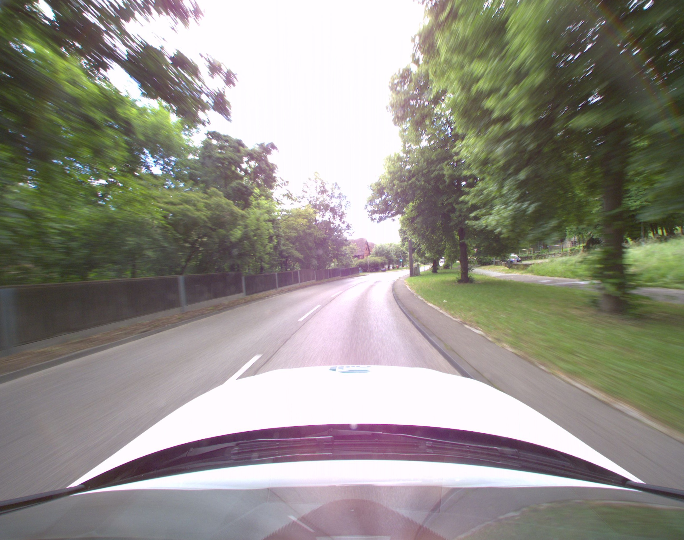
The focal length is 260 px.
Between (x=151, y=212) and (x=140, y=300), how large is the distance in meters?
2.81

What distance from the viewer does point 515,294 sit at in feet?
29.5

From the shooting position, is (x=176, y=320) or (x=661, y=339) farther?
(x=176, y=320)

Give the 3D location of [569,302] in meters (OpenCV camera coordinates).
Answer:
(6.01, 0.91, 6.89)

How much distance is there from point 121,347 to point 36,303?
1.49 meters

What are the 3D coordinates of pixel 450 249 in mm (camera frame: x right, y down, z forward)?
(7731, -1385, 19106)

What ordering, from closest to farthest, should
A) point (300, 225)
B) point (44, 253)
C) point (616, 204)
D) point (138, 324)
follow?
point (616, 204) < point (138, 324) < point (44, 253) < point (300, 225)

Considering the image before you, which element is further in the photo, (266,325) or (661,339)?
(266,325)

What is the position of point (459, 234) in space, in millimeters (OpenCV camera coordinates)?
(6563, -1960, 14895)

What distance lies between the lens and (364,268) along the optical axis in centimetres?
6451

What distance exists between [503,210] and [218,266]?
11.9m

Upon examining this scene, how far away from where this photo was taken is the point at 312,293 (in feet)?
51.6

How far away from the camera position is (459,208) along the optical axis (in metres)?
11.4

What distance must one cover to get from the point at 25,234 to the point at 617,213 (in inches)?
527

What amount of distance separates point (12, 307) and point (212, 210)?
259 inches

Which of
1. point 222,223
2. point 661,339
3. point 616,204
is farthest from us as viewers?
point 222,223

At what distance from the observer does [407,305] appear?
375 inches

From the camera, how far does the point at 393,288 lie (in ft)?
55.0

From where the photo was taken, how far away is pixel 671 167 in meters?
3.55

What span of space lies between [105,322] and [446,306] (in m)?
8.77

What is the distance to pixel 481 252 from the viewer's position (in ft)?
41.0

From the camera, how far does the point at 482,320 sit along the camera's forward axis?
588cm

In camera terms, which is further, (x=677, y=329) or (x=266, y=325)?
(x=266, y=325)
